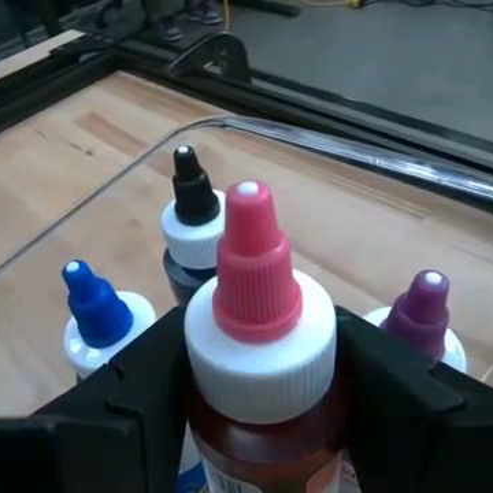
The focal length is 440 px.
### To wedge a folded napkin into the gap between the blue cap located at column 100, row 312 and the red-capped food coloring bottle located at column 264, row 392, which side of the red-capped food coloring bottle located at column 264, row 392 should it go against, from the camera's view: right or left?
left

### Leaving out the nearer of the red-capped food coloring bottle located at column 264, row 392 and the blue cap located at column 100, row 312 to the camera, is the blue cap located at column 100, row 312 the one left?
yes

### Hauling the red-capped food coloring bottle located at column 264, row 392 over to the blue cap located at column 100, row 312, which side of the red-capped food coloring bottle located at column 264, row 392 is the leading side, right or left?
left

